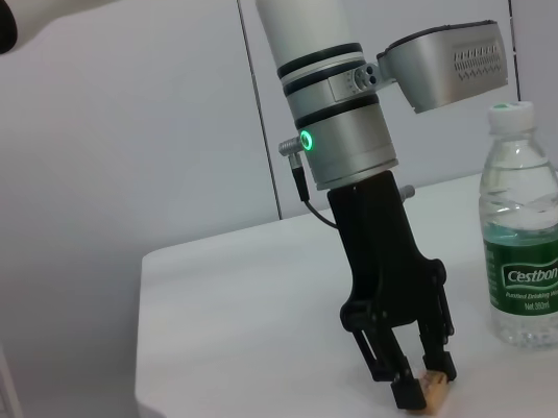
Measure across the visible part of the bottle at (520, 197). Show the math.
Physical size ~ 18.0 cm
Edge pixels: (512, 103), (534, 348)
Apparent size = sqrt((534 - 512)**2 + (348 - 103)**2) = 246 px
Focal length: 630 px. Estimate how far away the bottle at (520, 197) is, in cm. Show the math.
Depth = focal length * physical size / apparent size = 630 * 18.0 / 246 = 46.1 cm
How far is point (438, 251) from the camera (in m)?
0.694
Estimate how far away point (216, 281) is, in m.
0.705
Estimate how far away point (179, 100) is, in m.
0.849
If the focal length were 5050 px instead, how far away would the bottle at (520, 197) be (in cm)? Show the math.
Depth = focal length * physical size / apparent size = 5050 * 18.0 / 246 = 369.5 cm
